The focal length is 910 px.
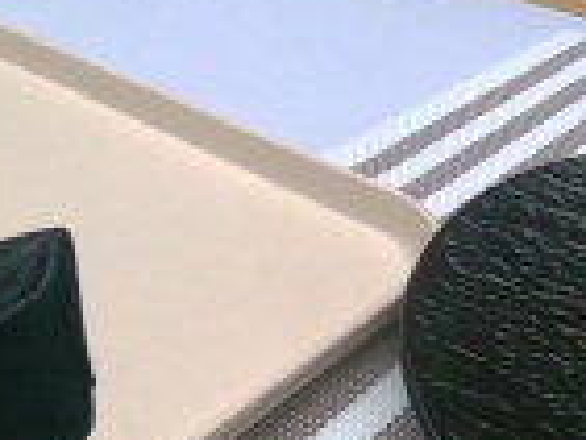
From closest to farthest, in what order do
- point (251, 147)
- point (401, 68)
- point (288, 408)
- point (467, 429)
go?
point (467, 429)
point (288, 408)
point (251, 147)
point (401, 68)

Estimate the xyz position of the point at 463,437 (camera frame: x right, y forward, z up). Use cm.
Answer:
(3.6, 18.8, -4.6)

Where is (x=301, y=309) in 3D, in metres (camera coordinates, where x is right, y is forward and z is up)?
(0.003, 0.259, -0.025)

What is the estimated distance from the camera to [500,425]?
195 mm

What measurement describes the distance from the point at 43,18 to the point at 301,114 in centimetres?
17.2

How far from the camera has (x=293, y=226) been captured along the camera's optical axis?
0.296 metres

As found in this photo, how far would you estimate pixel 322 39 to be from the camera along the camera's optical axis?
44.7 cm

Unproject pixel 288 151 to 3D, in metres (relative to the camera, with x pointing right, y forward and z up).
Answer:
(0.000, 0.317, 0.024)

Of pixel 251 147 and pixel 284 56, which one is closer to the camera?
pixel 251 147

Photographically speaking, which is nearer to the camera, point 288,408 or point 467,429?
point 467,429

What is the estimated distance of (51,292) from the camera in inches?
3.37

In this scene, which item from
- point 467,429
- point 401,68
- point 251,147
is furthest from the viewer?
point 401,68

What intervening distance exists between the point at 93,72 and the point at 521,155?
0.577 feet

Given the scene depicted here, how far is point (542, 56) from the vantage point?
42.6 centimetres

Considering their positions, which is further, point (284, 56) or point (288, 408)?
point (284, 56)

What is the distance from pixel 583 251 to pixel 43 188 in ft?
0.596

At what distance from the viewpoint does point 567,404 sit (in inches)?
8.13

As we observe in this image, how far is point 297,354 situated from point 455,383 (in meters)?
0.052

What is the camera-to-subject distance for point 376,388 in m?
0.234

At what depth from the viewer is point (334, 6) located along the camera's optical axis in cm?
49.1

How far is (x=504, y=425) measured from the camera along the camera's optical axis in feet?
0.641

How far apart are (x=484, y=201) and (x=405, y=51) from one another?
0.184 metres

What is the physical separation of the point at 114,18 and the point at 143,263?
229 millimetres
